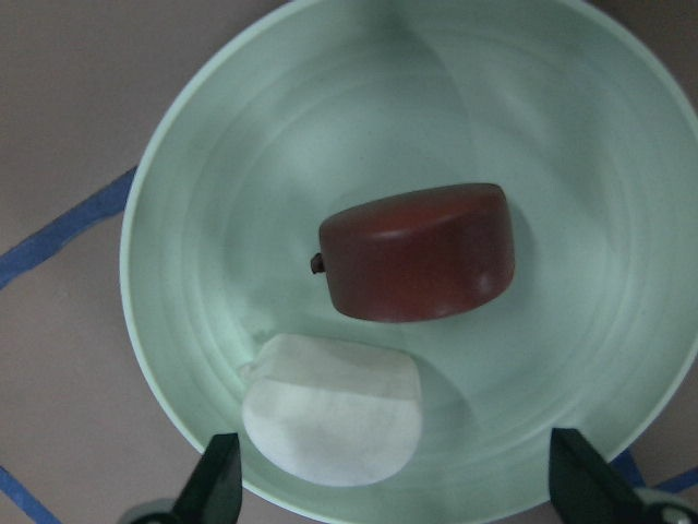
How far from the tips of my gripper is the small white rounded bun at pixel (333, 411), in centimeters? My estimate: 2 centimeters.
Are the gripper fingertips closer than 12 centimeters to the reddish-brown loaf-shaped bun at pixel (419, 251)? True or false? true
